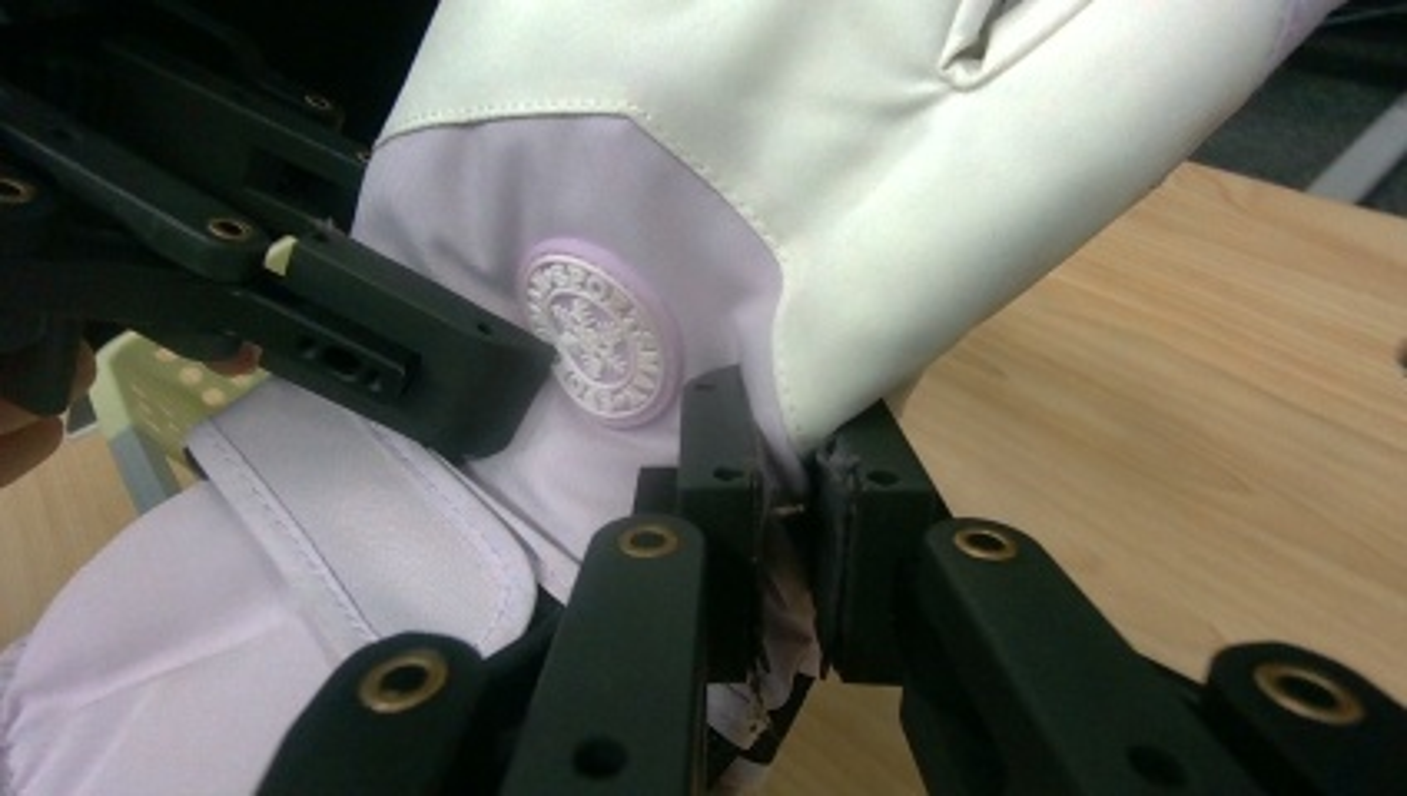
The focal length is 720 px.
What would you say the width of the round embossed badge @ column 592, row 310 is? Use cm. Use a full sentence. Edge to edge, the round embossed badge @ column 592, row 310 spans 2.8 cm.
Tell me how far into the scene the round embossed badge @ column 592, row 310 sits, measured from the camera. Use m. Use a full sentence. Looking through the camera, the round embossed badge @ column 592, row 310 is about 0.102 m away.
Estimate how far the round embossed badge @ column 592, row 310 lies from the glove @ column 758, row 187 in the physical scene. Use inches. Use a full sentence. Going straight from the glove @ column 758, row 187 to the round embossed badge @ column 592, row 310 covers 1.1 in.
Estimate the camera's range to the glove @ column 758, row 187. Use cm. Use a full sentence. From where the picture was taken, the glove @ column 758, row 187 is about 8.9 cm away.
